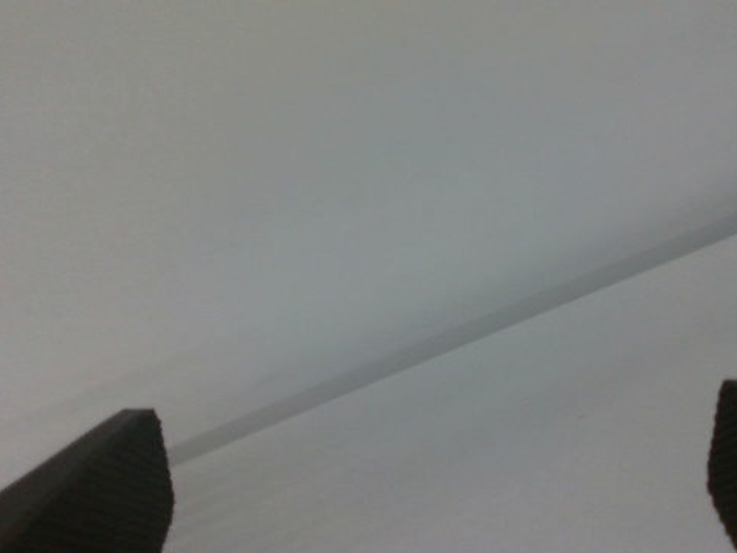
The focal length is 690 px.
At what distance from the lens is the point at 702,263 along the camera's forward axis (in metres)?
0.690

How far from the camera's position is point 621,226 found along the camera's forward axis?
2.360ft

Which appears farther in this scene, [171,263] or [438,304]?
[438,304]

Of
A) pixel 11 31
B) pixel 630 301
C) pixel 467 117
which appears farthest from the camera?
pixel 630 301

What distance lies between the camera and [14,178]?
0.504 m

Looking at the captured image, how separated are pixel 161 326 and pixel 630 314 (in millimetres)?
433

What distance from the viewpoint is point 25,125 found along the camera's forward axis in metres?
0.487

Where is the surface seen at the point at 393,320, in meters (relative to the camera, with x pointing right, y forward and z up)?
(0.026, 0.698, -0.044)

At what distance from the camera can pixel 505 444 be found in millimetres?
580

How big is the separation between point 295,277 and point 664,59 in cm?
39.3

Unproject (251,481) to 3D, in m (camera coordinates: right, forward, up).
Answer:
(-0.101, 0.612, -0.178)

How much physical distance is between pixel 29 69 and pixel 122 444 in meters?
0.435

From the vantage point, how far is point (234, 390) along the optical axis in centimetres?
67.7

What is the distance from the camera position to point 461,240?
2.200 ft

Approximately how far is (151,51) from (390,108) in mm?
188

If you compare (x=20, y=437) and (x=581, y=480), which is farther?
(x=20, y=437)

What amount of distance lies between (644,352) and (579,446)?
0.121 metres

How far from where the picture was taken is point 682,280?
67.7cm

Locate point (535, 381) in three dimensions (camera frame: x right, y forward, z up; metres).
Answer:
(0.152, 0.626, -0.096)

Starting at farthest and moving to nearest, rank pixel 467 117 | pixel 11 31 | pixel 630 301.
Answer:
pixel 630 301, pixel 467 117, pixel 11 31

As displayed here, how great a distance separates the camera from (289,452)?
2.061 ft

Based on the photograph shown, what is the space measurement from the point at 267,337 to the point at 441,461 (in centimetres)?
19.9

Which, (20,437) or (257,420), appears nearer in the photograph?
(20,437)
